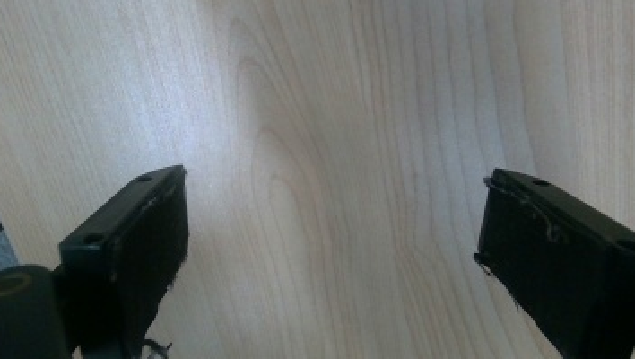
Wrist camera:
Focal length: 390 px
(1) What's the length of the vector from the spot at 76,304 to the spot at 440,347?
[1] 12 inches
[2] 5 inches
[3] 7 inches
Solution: 3
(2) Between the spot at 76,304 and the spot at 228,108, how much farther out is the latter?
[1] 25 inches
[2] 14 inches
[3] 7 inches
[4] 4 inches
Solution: 4
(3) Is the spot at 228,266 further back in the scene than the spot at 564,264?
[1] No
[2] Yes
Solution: 2
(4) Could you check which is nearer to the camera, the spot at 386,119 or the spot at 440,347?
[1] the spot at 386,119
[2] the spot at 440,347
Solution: 1
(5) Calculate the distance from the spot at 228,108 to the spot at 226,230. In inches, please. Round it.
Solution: 2 inches
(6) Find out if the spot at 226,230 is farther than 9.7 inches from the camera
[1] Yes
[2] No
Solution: 2
